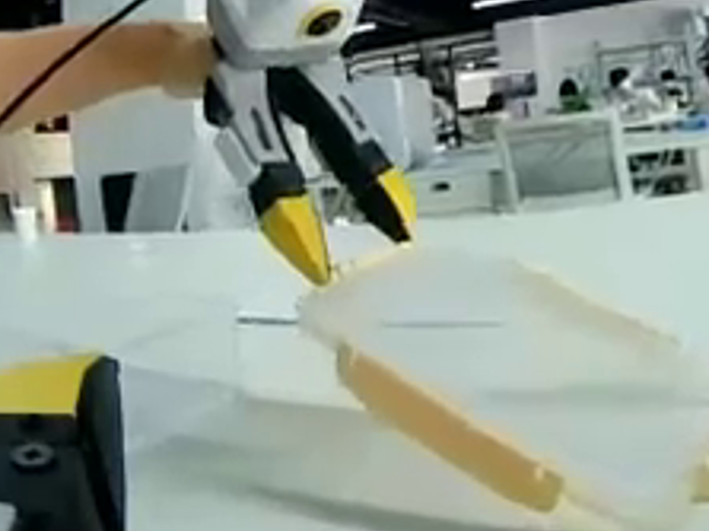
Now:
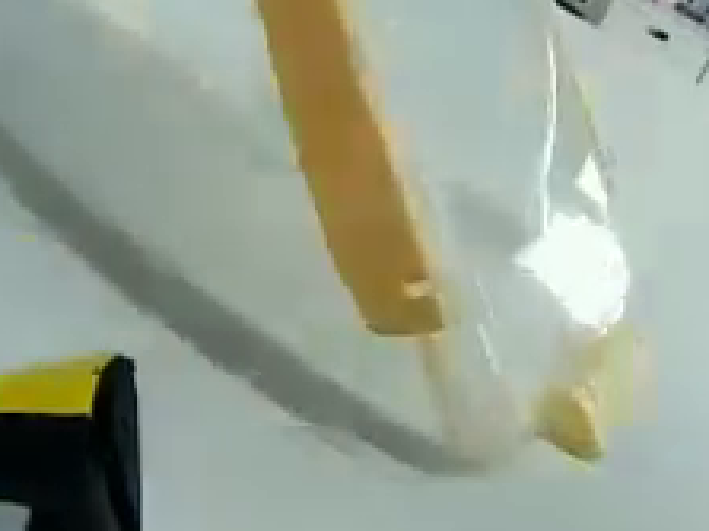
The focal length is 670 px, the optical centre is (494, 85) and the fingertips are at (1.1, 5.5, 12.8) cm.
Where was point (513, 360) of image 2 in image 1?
[645, 474]
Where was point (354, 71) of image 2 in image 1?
[445, 409]
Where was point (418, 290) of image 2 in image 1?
[541, 474]
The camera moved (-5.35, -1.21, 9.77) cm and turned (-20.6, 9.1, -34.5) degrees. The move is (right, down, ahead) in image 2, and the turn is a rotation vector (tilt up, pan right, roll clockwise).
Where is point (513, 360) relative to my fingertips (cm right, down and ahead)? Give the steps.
Same point in image 1: (645, 474)
Lens distortion: too large to triangulate
Depth by eye ≈ 16.4 cm
Right of the camera ≈ 0.5 cm
Down from the camera ≈ 7.2 cm
From the fingertips = (right, down, depth) − fingertips = (0.5, 7.2, 16.4) − (1.1, 5.5, 12.8) = (-0.6, 1.7, 3.6) cm
Would the fingertips close on that exact spot? no
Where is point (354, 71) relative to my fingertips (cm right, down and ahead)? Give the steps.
Same point in image 1: (445, 409)
Lens distortion: too large to triangulate
Depth by eye ≈ 14.4 cm
Right of the camera = (x − centre x) × depth / focal length = (354 − 494) × 14.4 / 670 = -3.0 cm
Down from the camera = (y − centre y) × depth / focal length = (71 − 85) × 14.4 / 670 = -0.3 cm
From the fingertips = (right, down, depth) − fingertips = (-3.0, -0.3, 14.4) − (1.1, 5.5, 12.8) = (-4.1, -5.8, 1.6) cm
Would the fingertips close on that exact spot? no
